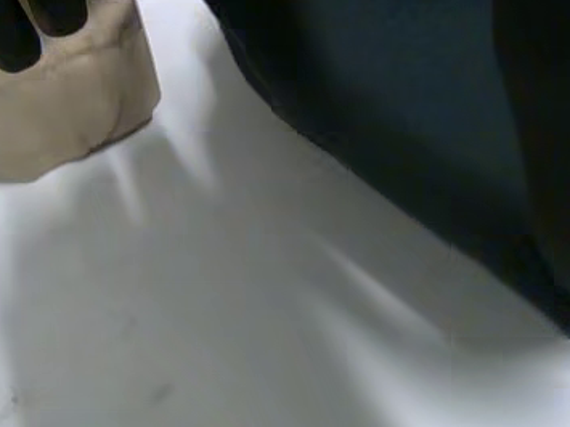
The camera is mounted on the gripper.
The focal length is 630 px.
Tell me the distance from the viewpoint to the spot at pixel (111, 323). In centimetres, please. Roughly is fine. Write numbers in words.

seventeen centimetres

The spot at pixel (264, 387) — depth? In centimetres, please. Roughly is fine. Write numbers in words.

fourteen centimetres

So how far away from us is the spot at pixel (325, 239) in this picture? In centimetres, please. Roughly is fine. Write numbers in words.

seventeen centimetres

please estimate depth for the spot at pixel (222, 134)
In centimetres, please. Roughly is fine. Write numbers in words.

twenty-one centimetres

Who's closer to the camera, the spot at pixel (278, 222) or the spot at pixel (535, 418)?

the spot at pixel (535, 418)

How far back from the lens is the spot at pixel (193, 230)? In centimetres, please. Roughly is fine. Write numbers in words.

eighteen centimetres

